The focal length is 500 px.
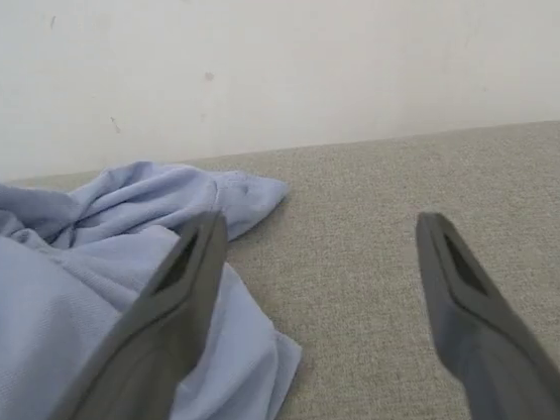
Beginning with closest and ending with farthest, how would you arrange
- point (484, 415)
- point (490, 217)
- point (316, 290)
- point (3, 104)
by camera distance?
point (484, 415), point (316, 290), point (490, 217), point (3, 104)

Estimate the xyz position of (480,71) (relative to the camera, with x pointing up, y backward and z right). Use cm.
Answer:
(15.8, -54.3, 22.9)

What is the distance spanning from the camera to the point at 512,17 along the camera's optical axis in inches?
19.91

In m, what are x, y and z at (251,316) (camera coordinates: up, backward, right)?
(-0.050, -0.246, -0.013)

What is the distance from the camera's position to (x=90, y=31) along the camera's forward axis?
0.540 meters

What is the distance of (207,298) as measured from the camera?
0.094 metres

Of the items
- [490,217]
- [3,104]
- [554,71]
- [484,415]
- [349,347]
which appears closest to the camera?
[484,415]

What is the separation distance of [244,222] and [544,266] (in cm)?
19.1

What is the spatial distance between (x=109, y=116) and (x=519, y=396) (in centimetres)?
59.9

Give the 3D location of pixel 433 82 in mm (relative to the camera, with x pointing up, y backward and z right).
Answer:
(147, -554, 176)

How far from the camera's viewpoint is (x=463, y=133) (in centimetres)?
45.6

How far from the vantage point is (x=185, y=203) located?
1.039 feet

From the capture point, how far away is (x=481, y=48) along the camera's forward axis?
0.528 meters

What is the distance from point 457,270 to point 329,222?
25.7 cm

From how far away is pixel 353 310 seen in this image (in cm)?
27.8

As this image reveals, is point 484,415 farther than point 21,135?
No

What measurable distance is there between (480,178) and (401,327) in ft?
0.561

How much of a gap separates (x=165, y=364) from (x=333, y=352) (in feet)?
0.615

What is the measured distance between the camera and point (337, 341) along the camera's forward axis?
26.2cm

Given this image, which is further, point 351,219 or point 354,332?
point 351,219

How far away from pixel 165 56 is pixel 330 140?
214mm

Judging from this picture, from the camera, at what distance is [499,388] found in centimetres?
6.9
